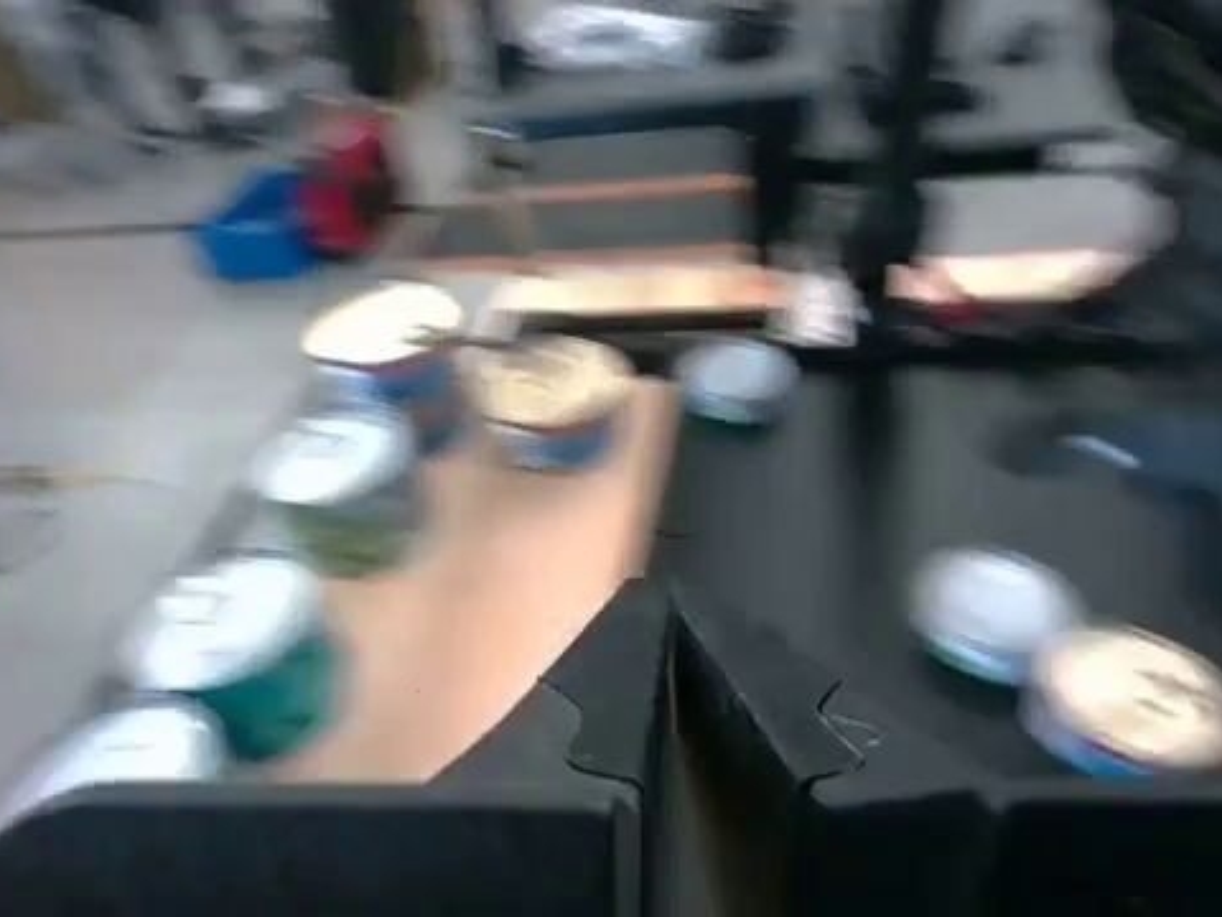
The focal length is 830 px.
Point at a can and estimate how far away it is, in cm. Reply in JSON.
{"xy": [230, 648], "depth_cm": 36.8}
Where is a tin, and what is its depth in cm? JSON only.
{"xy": [1134, 709], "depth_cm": 47.0}
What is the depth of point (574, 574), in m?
0.449
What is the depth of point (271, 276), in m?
3.083
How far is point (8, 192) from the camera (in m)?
4.263
